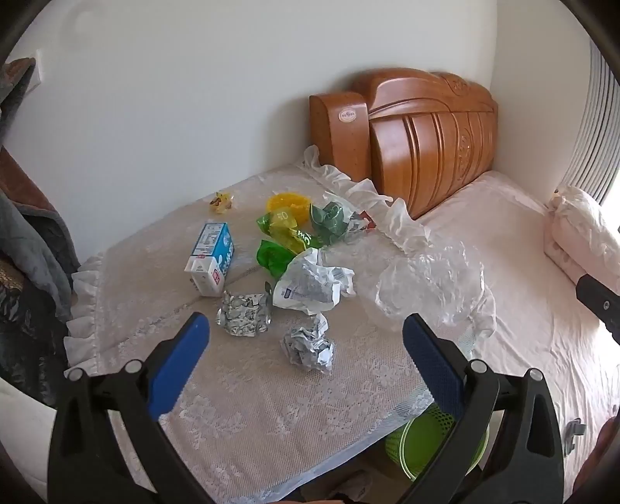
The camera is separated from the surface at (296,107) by 21.3 inches.
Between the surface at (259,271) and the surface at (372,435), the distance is 11.9 inches.
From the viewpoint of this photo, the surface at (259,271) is 15.3 inches away.
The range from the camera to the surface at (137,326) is 12.4 inches.
